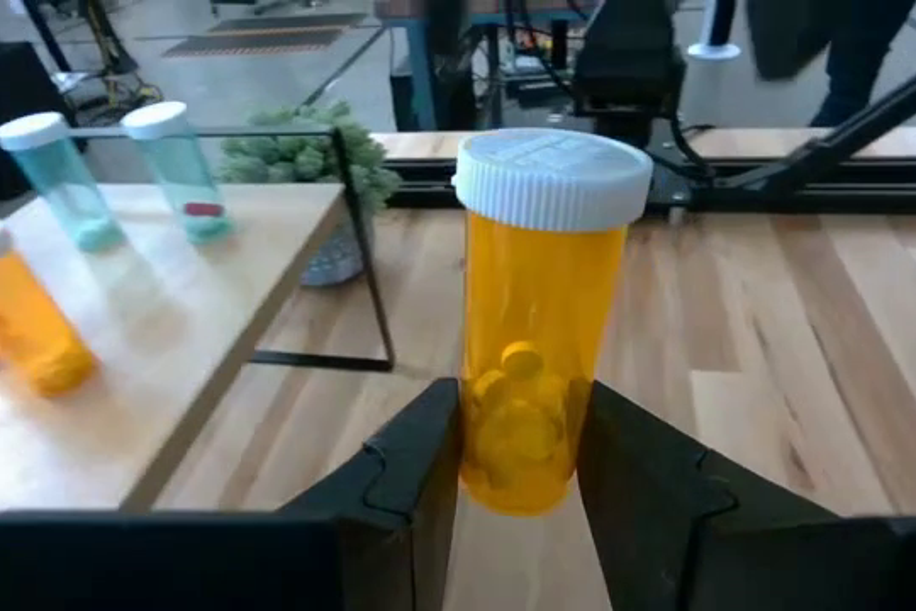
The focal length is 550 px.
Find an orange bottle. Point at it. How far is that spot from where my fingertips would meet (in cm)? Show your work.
Where the fingertips would meet: at (526, 406), depth ≈ 11.0 cm
Orange bottle: at (531, 331), depth ≈ 8.2 cm
Forward = object depth − fingertip depth = 8.2 − 11.0 = -2.8 cm
Right of the fingertips ≈ -0.2 cm
Down from the fingertips ≈ -1.6 cm
Straight-line distance = √(forward² + right² + down²) = √((-2.8)² + (-0.2)² + (-1.6)²) = 3.2 cm
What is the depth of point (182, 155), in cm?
25.2
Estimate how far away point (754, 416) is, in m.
0.336
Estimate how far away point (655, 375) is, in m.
0.368
